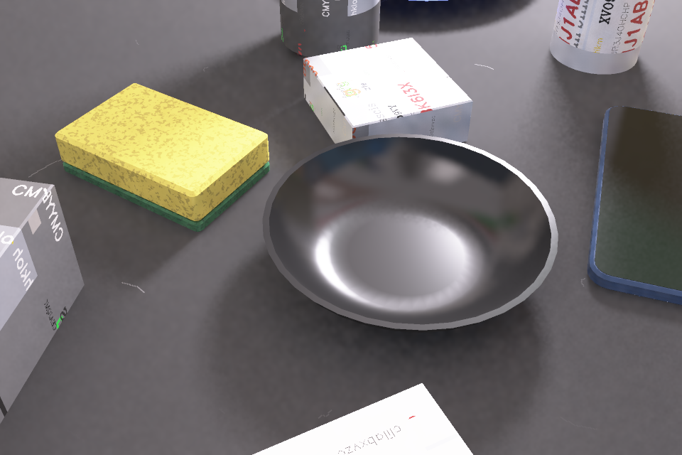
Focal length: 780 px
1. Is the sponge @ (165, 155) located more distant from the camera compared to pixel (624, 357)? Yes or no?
yes
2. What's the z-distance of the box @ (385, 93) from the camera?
about 43.0 cm
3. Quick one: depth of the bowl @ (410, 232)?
about 38.1 cm
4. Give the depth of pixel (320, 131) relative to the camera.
about 45.2 cm
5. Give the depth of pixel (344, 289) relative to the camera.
about 35.1 cm
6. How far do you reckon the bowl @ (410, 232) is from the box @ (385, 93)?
about 9.2 cm
